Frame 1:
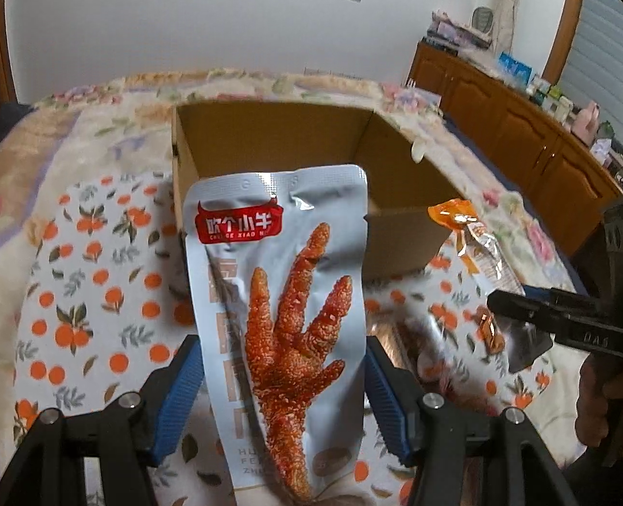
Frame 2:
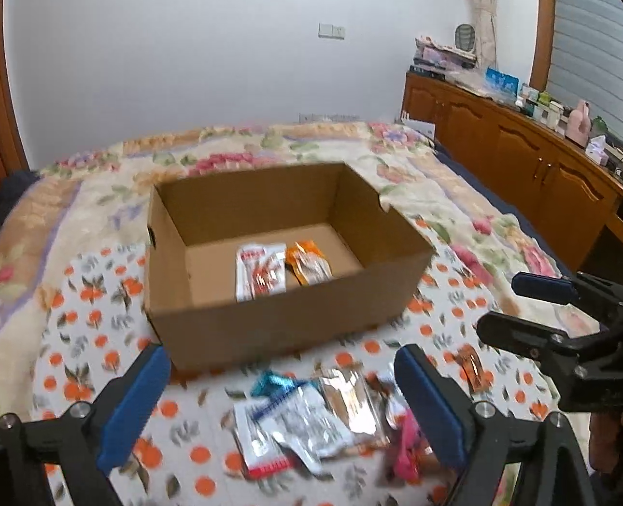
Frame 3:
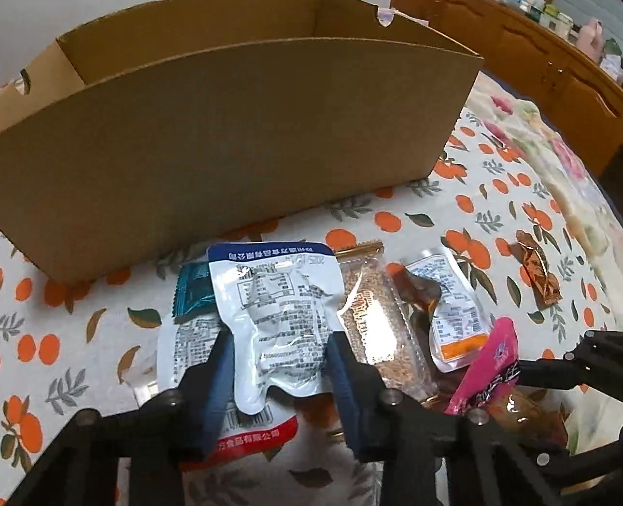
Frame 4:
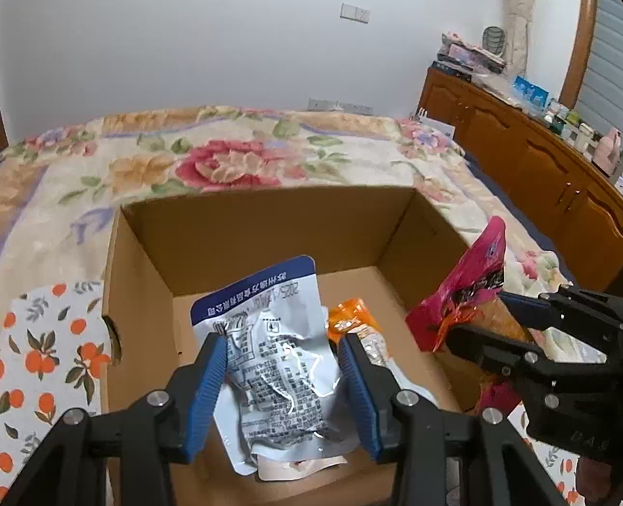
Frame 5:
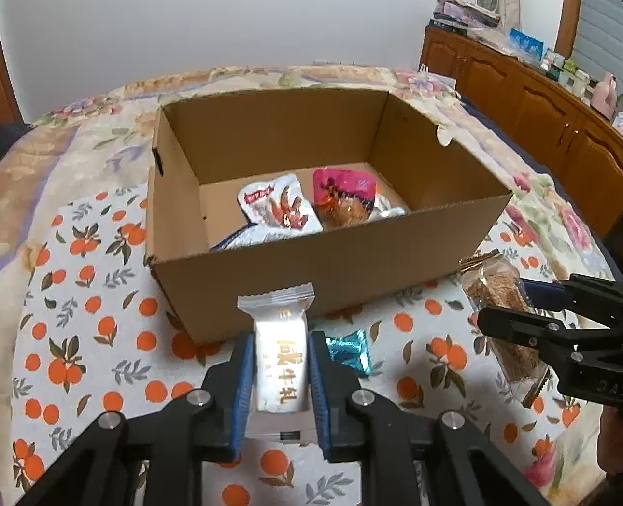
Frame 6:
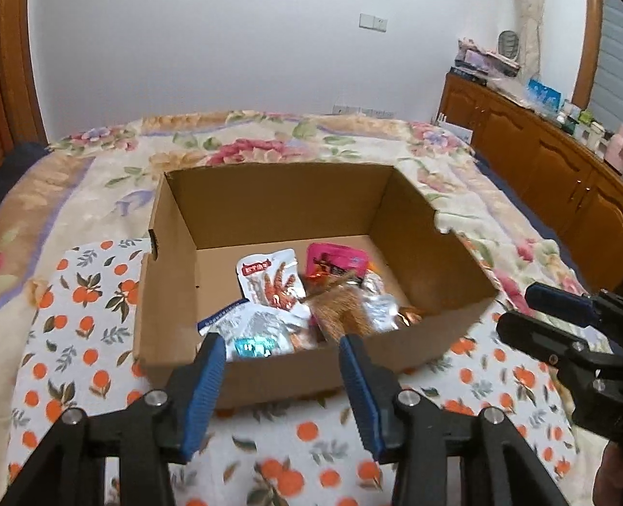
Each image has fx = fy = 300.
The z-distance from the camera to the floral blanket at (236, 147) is 0.722 m.
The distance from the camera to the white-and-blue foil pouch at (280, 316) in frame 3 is 0.131 m.
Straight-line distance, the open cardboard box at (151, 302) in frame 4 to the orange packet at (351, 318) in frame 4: 0.200 m.
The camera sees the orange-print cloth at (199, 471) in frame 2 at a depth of 0.218 m.
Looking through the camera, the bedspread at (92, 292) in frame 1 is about 0.261 m away.
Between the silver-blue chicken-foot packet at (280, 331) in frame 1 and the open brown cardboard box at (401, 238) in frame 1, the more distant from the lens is the open brown cardboard box.
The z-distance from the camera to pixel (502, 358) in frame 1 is 0.333 m.
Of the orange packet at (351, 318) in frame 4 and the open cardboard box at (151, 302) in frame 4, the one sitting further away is the orange packet.
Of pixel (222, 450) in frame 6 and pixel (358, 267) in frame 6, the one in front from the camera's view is pixel (222, 450) in frame 6.
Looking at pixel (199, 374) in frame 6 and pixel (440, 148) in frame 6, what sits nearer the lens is pixel (199, 374) in frame 6.
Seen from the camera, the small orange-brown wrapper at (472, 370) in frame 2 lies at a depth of 0.334 m.
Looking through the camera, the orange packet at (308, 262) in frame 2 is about 0.447 m away.
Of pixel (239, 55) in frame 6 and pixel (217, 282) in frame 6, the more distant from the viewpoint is pixel (239, 55) in frame 6.
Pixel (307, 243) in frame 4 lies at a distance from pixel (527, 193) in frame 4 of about 1.370 m.
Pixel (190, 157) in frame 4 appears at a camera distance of 0.570 m.
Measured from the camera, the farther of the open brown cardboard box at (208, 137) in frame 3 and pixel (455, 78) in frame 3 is pixel (455, 78) in frame 3.
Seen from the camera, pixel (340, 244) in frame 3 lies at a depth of 0.199 m.
